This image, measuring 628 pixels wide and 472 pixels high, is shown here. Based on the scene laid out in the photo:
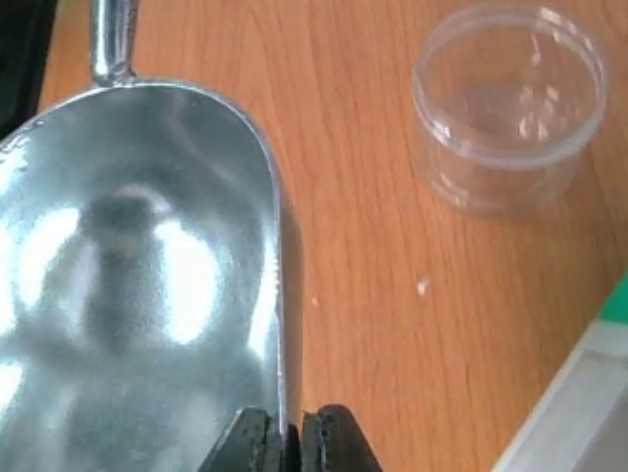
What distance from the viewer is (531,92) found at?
38.2 centimetres

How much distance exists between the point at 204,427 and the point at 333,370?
0.222 m

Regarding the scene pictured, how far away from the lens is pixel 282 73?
1.343 ft

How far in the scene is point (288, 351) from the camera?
0.109 metres

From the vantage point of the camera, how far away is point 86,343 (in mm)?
128

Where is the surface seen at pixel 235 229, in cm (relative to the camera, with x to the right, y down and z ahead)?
(-1.4, -0.1, 12.8)

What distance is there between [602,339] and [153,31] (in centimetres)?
29.7

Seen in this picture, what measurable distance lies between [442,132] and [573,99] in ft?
0.255

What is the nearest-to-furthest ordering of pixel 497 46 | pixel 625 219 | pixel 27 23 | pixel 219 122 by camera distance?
pixel 219 122 < pixel 625 219 < pixel 497 46 < pixel 27 23

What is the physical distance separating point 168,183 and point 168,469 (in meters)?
0.047

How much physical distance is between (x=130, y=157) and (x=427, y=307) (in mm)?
234

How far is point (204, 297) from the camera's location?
128 mm

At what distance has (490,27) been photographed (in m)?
0.361

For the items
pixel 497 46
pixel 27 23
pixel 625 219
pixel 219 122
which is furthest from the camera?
pixel 27 23

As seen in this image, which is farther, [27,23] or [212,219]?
[27,23]

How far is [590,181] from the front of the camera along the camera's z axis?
0.363m

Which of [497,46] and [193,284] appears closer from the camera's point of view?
[193,284]

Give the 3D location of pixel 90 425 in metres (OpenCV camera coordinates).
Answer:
(-0.036, 0.030, 0.121)

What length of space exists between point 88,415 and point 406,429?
219mm

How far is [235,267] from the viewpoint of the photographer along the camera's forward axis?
0.128 metres

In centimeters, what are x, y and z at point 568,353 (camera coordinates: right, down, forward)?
(10.9, 5.0, 32.9)

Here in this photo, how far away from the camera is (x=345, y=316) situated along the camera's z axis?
34.6cm

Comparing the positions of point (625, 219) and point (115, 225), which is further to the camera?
point (625, 219)
